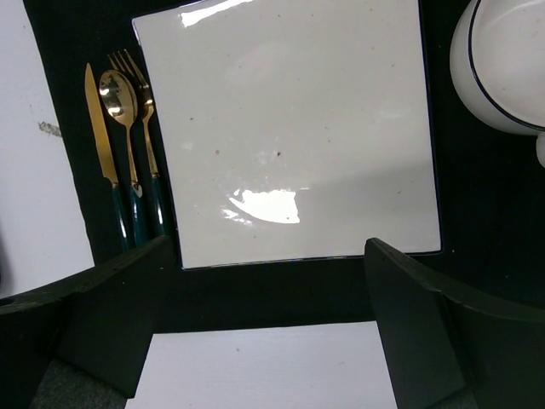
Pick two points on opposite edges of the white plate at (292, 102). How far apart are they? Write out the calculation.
Real span ~ 20.9 cm
Edges: (163, 140), (428, 115)
Apparent span = sqrt((428 - 163)**2 + (140 - 115)**2) = 266 px
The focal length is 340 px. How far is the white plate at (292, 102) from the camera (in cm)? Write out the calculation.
Distance from the camera = focal length * real span / apparent span = 340 * 20.9 / 266 = 26.7 cm
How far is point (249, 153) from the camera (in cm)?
27.3
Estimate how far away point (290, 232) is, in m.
0.27
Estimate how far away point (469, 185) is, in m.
0.24
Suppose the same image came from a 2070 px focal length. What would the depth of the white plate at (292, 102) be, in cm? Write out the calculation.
Distance from the camera = focal length * real span / apparent span = 2070 * 20.9 / 266 = 162.6 cm
